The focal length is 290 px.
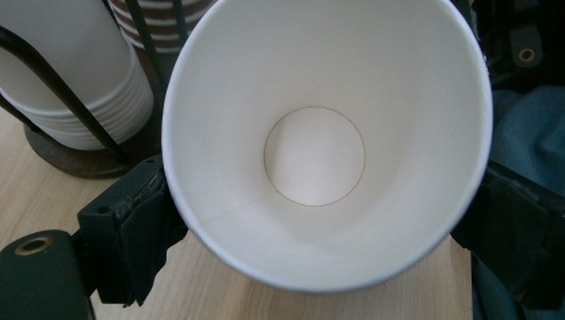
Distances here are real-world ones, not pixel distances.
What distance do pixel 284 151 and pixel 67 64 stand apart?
116 millimetres

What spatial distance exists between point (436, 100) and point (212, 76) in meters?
0.065

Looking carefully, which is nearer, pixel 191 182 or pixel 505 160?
pixel 191 182

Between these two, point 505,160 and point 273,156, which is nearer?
point 273,156

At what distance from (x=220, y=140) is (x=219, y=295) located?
127mm

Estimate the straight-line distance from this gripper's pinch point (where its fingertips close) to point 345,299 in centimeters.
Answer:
11.9

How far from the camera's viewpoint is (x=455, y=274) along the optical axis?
0.206m

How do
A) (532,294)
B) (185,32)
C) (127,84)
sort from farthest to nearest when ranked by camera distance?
1. (185,32)
2. (127,84)
3. (532,294)

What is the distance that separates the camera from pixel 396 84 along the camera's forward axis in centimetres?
9.3

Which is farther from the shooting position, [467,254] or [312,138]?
[467,254]

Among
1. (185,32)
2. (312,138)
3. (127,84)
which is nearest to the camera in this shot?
(312,138)

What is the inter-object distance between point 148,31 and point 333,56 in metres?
0.136

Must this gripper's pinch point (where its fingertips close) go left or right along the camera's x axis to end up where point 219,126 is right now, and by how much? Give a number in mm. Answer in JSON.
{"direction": "left", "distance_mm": 30}

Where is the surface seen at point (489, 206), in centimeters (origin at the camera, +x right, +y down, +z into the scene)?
(5.2, 1.2, 7.2)

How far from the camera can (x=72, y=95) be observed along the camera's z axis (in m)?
0.134

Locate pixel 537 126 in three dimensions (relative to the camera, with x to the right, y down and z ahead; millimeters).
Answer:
(226, -30, 254)

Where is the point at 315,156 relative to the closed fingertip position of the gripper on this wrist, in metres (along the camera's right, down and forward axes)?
(0.005, -0.009, 0.014)

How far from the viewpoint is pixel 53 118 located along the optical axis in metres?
0.162

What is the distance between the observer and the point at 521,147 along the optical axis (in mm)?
241

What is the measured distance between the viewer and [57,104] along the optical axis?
15.5cm

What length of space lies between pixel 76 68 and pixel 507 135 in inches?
12.31

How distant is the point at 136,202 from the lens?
69mm

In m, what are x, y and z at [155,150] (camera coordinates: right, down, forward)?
(-0.092, -0.007, 0.208)

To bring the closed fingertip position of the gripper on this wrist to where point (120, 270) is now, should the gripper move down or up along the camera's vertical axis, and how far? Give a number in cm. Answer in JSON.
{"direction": "down", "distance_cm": 1.7}

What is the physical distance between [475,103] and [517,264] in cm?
3.9

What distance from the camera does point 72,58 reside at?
141 mm

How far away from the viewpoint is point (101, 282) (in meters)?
0.066
